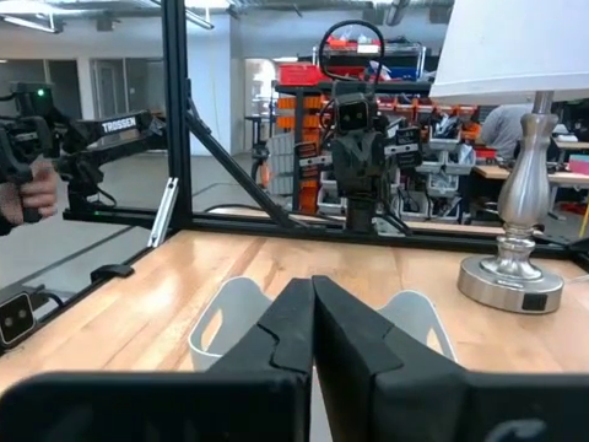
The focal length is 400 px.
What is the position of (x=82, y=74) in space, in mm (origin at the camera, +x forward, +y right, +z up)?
(4901, -2715, 1878)

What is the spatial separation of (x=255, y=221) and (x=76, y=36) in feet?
17.482

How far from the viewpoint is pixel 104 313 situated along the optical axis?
0.468 metres

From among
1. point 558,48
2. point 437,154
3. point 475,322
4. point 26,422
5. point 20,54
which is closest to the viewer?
point 26,422

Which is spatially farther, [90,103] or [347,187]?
[90,103]

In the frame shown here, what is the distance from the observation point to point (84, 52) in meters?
4.852

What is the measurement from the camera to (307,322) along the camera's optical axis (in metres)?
0.076

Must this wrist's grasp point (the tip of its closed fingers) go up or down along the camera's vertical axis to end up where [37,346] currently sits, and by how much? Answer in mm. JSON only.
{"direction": "down", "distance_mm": 113}

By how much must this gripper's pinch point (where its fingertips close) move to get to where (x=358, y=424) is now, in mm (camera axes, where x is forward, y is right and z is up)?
(-45, 7, -14)

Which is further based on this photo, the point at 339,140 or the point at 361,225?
the point at 361,225

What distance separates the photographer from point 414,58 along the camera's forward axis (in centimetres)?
352.7

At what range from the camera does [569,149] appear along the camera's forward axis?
3307 mm

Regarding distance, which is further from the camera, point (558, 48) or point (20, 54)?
point (20, 54)

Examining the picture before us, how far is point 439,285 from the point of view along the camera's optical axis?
59.0 centimetres

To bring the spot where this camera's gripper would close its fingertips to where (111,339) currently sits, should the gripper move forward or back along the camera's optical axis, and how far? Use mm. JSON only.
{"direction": "forward", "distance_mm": 307}

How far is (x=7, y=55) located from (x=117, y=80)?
1.328 m

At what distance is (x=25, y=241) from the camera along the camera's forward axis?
9.728 ft

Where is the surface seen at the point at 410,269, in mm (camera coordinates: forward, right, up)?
(641, 183, -77)

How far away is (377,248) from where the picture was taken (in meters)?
0.729

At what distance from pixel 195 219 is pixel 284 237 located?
0.191 meters

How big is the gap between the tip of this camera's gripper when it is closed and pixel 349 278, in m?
0.501

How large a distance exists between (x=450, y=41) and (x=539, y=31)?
9.6 cm

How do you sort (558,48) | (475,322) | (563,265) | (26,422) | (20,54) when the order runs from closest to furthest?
(26,422), (558,48), (475,322), (563,265), (20,54)

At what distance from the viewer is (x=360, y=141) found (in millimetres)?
665

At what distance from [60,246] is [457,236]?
3011mm

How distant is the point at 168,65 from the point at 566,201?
3956 mm

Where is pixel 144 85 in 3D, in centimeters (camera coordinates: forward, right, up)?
(502.4, -195.5, 175.8)
